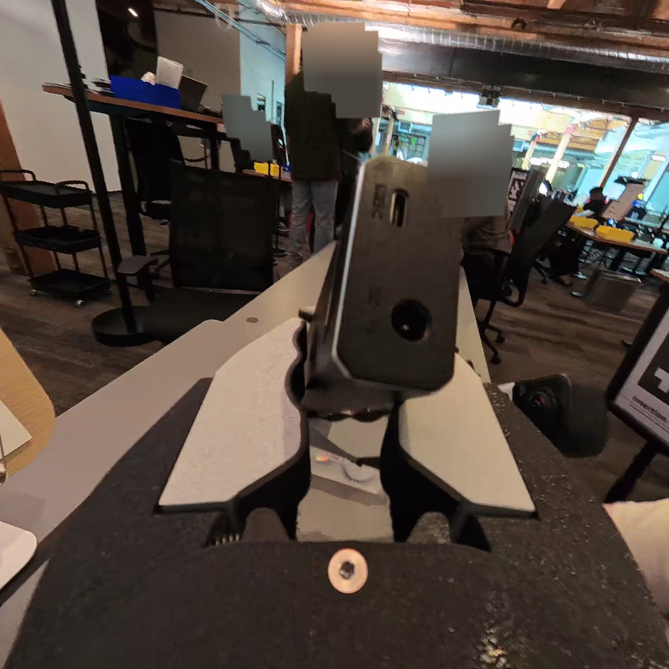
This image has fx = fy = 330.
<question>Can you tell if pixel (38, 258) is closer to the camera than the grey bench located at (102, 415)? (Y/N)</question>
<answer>N</answer>
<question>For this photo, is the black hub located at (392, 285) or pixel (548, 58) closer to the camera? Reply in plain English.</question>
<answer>From the camera's viewpoint, the closer of the black hub located at (392, 285) and pixel (548, 58) is the black hub located at (392, 285).</answer>
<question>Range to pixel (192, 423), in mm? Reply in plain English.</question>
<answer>From the lens, pixel (192, 423) is about 80 millimeters away.</answer>
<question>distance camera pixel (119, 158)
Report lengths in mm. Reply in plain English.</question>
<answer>Along the camera's viewing axis, pixel (119, 158) is 2125 millimeters out.</answer>
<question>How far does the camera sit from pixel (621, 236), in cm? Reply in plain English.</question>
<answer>In this image, the depth of pixel (621, 236) is roughly 350.7 centimeters.</answer>
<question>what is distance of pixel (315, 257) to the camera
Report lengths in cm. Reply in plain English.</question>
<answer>Pixel (315, 257) has a depth from the camera of 158.4 centimeters.</answer>
